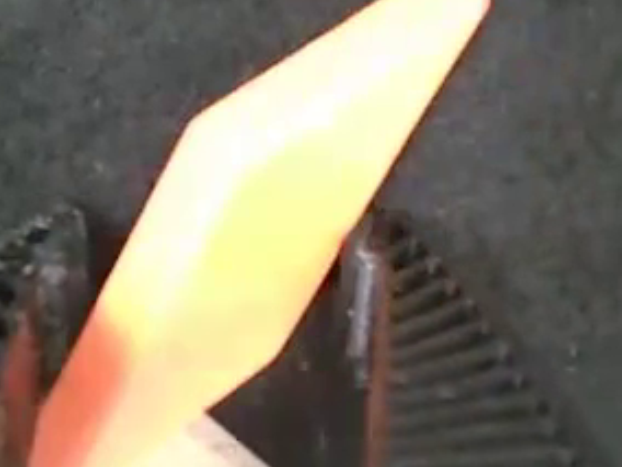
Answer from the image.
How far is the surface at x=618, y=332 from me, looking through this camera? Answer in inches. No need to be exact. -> I'd estimate 6 in.
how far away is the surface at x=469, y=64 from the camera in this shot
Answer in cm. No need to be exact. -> Estimated at 12 cm.
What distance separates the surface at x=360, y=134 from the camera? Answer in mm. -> The depth is 110 mm.
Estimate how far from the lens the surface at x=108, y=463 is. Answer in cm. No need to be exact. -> About 12 cm.
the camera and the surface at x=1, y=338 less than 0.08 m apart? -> No
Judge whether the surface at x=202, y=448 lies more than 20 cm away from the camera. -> No
